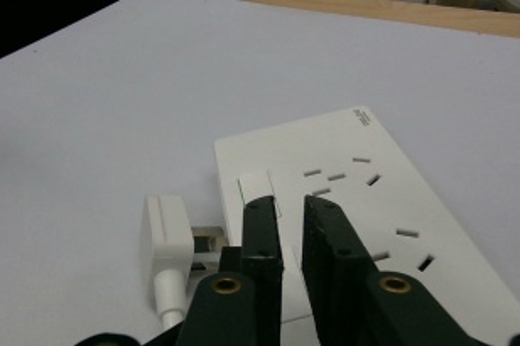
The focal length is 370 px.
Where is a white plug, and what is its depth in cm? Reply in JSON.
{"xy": [164, 210], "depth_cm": 14.8}
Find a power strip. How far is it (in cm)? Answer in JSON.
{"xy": [331, 156], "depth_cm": 17.1}
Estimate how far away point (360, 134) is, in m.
0.18
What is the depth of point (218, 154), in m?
0.18
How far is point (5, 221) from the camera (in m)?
0.21
